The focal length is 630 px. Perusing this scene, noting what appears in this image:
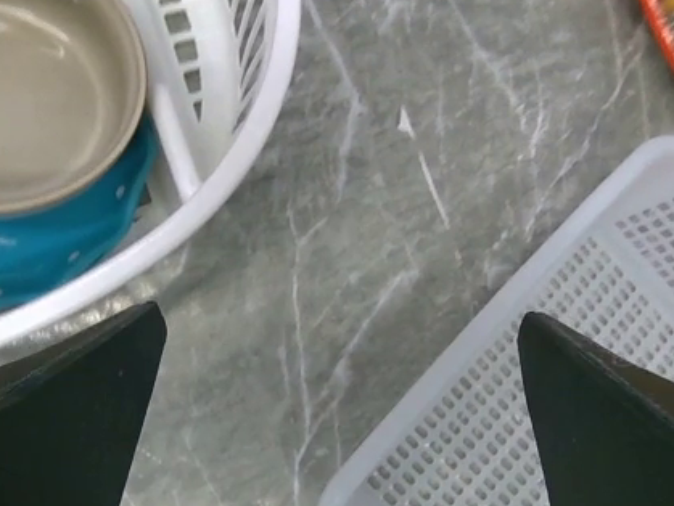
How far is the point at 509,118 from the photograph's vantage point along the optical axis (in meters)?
0.49

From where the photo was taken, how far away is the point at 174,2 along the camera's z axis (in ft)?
1.44

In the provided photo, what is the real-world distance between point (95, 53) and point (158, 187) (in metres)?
0.08

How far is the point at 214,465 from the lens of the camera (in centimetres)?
41.7

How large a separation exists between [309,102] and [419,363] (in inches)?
8.08

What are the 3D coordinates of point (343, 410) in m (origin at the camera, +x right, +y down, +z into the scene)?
(0.005, 0.109, 0.437)

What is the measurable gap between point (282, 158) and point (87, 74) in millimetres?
143

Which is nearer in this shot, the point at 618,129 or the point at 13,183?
the point at 13,183

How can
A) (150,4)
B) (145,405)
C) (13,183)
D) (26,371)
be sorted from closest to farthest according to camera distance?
1. (26,371)
2. (145,405)
3. (13,183)
4. (150,4)

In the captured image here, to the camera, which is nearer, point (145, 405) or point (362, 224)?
point (145, 405)

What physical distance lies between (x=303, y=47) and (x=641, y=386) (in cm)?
41.0

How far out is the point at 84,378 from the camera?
0.365 ft

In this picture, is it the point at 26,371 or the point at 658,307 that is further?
the point at 658,307

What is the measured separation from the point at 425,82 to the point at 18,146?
28.4cm

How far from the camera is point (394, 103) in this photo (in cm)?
47.1

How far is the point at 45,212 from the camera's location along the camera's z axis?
0.34 meters

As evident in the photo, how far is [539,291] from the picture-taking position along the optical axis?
473mm

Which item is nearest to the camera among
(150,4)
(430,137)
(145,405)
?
(145,405)

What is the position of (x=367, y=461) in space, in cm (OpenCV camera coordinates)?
(1.6, 11.1, 33.4)

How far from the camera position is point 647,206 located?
44.4 centimetres

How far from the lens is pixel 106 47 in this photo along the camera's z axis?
0.34 m

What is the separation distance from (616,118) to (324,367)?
314mm

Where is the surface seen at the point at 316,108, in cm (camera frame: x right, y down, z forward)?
(-1.5, -10.5, 45.8)
